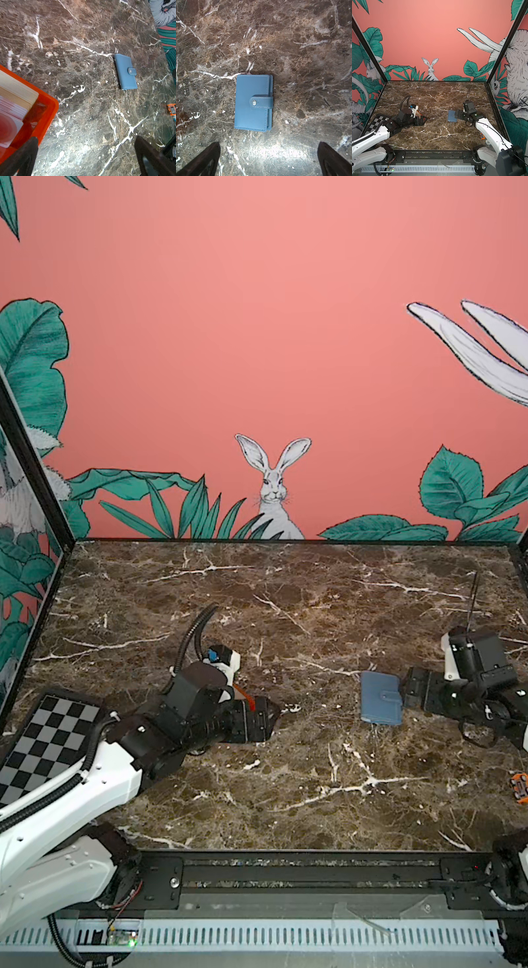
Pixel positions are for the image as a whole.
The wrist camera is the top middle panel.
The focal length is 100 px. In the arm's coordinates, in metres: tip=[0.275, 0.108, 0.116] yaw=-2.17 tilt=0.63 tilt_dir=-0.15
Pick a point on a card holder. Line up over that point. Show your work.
Card holder: pixel (252, 102)
Going straight down, the gripper lands at: (283, 123)
Error right in the image ≈ -0.057 m
Error up in the image ≈ 0.040 m
Image right, in the arm's axes = (cos(yaw), sin(yaw)) = (cos(-2.17), sin(-2.17)) = (-0.564, -0.826)
Image up, in the arm's axes = (-sin(yaw), cos(yaw)) = (0.826, -0.564)
Move = error right × image right + error up × image up = -0.057 × (-0.564, -0.826) + 0.040 × (0.826, -0.564) = (0.065, 0.025) m
New position = tip + move = (0.275, 0.108) + (0.065, 0.025) = (0.340, 0.133) m
Distance to move = √(0.065² + 0.025²) = 0.070 m
Lined up already (within 0.02 m)? 0.070 ≥ 0.02, so no
